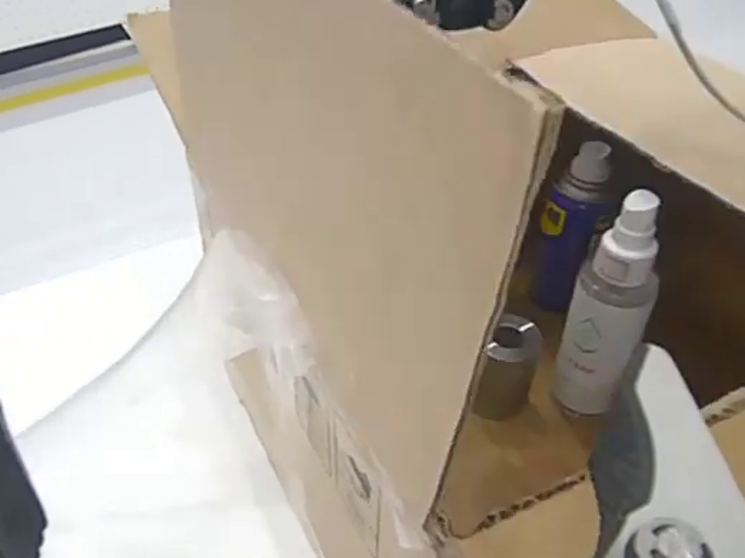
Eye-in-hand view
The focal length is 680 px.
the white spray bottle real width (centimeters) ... 3.8
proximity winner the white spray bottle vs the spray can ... white spray bottle
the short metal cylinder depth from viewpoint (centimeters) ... 37.2
